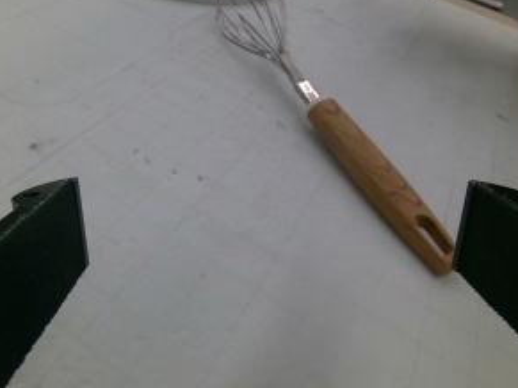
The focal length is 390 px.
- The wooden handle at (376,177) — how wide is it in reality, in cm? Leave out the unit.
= 2.1
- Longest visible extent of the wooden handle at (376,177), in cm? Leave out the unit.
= 12.2
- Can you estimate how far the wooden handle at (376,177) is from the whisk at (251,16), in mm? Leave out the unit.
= 224
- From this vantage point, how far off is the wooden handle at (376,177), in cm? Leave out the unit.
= 21.8
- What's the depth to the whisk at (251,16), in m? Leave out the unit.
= 0.369
